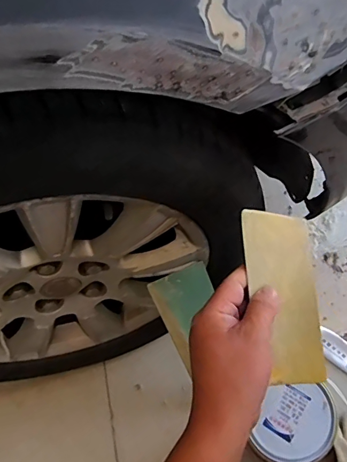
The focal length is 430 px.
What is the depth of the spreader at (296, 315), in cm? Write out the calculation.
Endpoints: (271, 212), (292, 383)
Physical size ≈ 16.5 cm
Size in pixels = √((292 − 271)² + (383 − 212)²) = 172 px
Distance from the camera = focal length × physical size / size in pixels = 430 × 16.5 / 172 = 41.2 cm
